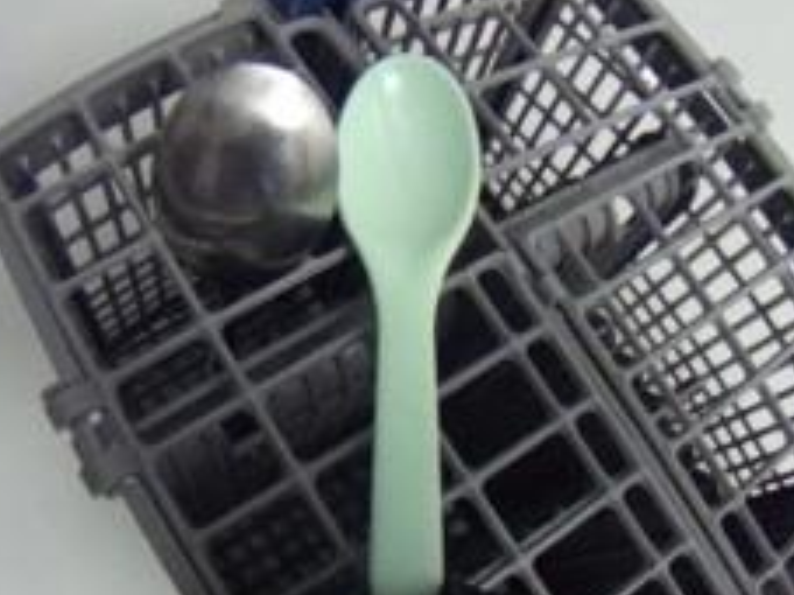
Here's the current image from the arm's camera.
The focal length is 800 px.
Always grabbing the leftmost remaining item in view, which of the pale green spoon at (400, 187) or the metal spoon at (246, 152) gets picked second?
The pale green spoon.
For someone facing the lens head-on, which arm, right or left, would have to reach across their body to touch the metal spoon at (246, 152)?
Left.
